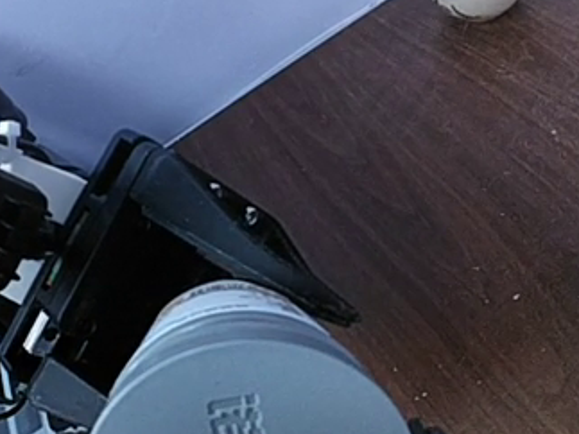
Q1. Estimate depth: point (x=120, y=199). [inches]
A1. 7.8in

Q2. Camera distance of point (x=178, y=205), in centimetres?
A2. 18.6cm

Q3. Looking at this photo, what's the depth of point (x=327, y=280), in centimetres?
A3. 48.2cm

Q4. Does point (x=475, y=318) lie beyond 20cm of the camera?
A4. Yes

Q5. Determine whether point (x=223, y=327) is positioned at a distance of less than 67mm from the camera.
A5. No

